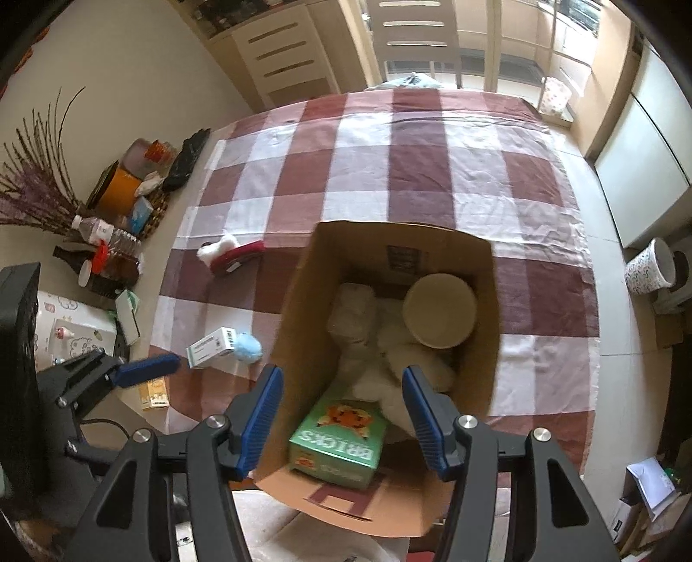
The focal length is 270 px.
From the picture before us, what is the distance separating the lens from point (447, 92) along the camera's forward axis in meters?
0.409

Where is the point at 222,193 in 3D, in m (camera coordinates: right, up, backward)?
(-0.253, 0.213, -0.477)

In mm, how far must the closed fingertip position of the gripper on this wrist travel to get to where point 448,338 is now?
130

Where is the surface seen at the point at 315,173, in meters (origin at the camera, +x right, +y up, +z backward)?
(-0.049, 0.210, -0.418)

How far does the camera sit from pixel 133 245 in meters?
0.490

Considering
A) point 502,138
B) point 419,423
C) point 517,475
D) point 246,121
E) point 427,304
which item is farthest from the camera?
point 246,121

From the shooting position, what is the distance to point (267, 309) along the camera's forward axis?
380mm

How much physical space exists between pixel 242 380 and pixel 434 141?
0.503 metres

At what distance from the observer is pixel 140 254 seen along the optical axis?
51.5cm

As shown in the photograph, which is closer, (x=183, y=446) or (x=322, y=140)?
(x=183, y=446)

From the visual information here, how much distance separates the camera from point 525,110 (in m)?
0.357

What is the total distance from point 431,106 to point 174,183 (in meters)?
0.618

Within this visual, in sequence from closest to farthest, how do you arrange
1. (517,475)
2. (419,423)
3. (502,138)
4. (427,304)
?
(517,475)
(419,423)
(427,304)
(502,138)

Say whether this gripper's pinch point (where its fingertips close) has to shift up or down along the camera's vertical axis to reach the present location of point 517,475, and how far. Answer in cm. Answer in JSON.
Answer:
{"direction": "down", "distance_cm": 2.5}

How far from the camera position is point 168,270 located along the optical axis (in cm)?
46.6

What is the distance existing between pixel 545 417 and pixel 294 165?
1.878 feet

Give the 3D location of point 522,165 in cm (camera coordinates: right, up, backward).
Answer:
(31.0, 22.7, -34.2)

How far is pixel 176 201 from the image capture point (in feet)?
1.721

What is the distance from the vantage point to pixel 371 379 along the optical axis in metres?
0.258

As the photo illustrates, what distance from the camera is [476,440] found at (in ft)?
0.219

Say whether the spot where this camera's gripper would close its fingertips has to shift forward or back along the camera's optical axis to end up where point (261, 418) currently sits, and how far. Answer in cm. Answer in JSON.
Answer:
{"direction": "back", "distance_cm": 4.1}

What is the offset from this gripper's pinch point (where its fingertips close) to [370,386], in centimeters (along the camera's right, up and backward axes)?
(2.5, -5.4, -12.6)

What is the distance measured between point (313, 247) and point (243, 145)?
18.35 inches

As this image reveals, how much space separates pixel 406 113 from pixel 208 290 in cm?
49.1

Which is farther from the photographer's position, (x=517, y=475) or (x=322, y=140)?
(x=322, y=140)

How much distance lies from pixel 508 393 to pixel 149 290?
27.11 inches

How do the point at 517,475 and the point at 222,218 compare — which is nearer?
the point at 517,475
